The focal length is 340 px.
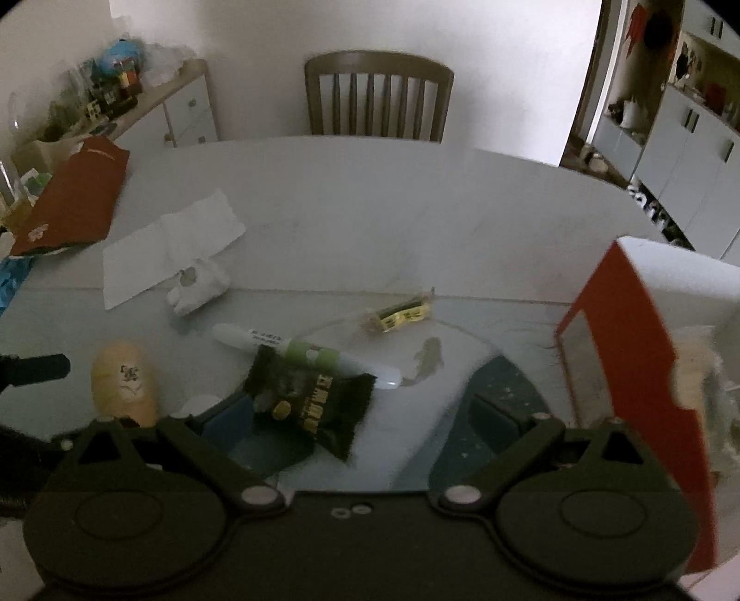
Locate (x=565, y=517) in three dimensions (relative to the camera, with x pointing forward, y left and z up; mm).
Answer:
(43, -34, -33)

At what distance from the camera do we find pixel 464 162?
427 mm

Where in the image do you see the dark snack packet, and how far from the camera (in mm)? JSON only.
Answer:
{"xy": [310, 397], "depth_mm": 201}

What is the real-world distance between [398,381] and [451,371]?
0.143ft

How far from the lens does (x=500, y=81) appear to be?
877 mm

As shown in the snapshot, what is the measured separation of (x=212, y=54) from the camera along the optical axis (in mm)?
805

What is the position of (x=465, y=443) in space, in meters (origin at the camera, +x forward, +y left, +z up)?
(0.210, -0.068, -0.084)

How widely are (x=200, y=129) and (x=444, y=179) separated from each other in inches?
35.24

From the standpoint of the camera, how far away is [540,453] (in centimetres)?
7.0

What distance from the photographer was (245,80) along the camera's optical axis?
90.2 centimetres

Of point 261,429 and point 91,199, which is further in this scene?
point 91,199

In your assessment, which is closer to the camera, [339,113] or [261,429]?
[261,429]

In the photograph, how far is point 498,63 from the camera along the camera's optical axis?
82.4cm

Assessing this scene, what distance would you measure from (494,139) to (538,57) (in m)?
0.37

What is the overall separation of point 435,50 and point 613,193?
0.77m

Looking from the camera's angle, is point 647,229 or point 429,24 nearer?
point 647,229

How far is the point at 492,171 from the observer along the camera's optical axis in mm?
417

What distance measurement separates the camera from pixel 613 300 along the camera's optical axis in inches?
7.05
